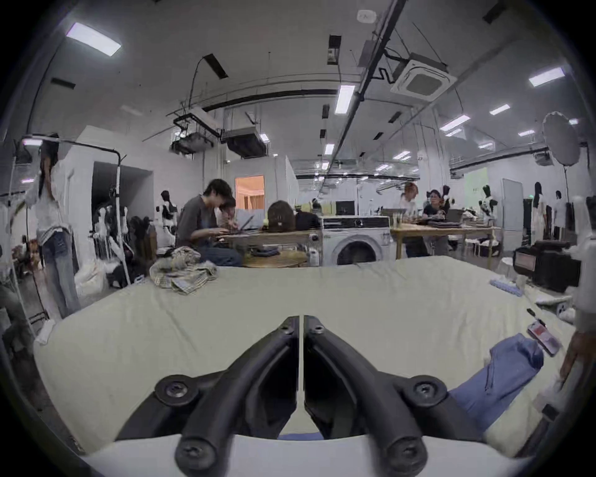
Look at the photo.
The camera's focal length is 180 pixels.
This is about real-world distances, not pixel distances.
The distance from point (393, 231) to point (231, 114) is 6.62 m.
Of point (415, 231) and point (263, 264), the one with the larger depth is point (263, 264).
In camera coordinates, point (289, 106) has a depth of 5.24 m.
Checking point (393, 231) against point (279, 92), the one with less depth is point (393, 231).
